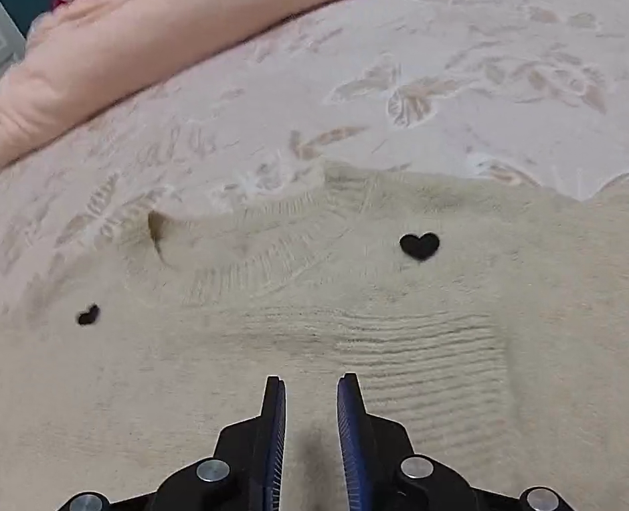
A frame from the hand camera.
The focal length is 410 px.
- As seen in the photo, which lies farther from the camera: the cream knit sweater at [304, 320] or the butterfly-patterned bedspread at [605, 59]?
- the butterfly-patterned bedspread
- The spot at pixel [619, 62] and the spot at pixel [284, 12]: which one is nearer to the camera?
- the spot at pixel [619, 62]
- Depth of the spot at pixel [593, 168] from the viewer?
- around 8.3 inches
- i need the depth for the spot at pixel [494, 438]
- around 4.9 inches
